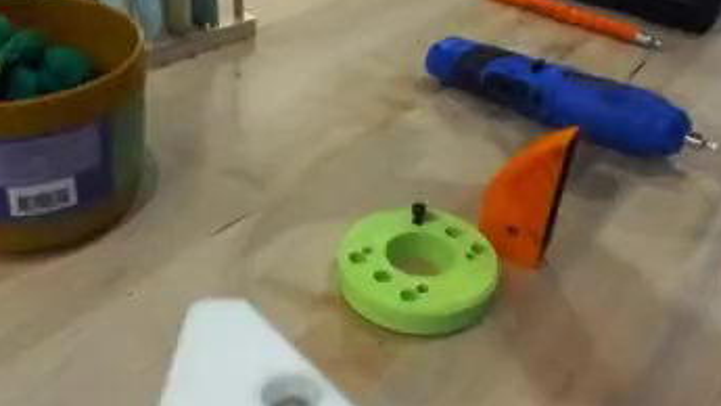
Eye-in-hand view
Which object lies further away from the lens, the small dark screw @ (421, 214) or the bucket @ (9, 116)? the small dark screw
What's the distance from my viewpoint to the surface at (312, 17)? 0.710 metres
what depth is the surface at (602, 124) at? 0.536 metres
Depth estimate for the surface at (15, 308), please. 0.389 metres
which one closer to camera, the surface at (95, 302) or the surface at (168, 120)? the surface at (95, 302)
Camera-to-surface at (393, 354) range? 0.379 metres
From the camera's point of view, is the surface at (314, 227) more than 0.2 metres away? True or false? true
